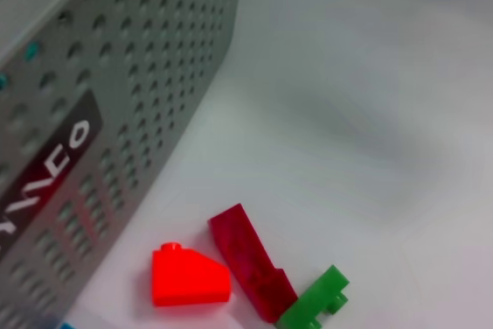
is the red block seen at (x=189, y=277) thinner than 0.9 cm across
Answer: no
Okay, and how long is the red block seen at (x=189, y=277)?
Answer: around 3.2 cm
